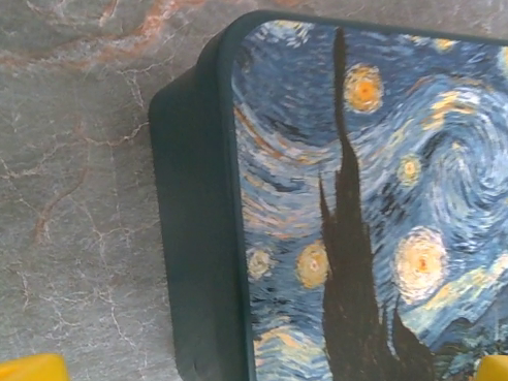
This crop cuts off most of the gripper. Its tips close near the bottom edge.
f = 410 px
1. Is the painted box at [405, 233] positioned to the left or right of the gripper in this frame?
The answer is right.
2. Would a 60 mm advance of the TCP along its approach vector fall short of the painted box at [405, 233]? Write 1 for yes and 0 for no.
0
